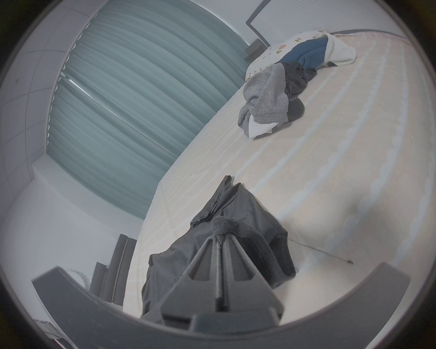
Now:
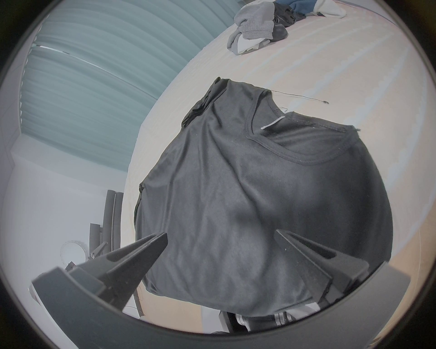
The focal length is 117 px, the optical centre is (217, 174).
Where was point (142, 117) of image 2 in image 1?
[160, 171]
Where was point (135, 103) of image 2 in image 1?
[155, 158]
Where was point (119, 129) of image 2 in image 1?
[138, 179]
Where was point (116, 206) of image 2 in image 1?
[126, 251]
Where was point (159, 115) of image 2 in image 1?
[174, 183]
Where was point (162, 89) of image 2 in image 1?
[180, 148]
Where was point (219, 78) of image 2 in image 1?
[228, 178]
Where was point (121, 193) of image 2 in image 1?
[133, 240]
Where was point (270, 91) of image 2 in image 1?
[285, 230]
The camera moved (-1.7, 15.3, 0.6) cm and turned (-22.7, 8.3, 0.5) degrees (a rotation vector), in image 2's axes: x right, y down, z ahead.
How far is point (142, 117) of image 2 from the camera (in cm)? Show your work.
Same point in image 1: (160, 171)
Lens distortion: too large to triangulate
Depth by eye ~ 133.3 cm
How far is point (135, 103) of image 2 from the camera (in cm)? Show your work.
Same point in image 1: (155, 158)
Lens distortion: too large to triangulate
Depth by eye ~ 115.5 cm
